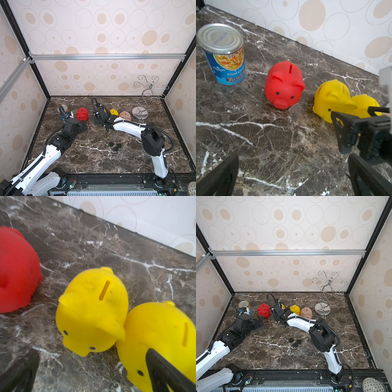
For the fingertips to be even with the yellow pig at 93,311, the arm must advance 3.6 cm.
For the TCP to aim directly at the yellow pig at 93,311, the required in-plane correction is 0.0 cm to the right and 1.8 cm up.
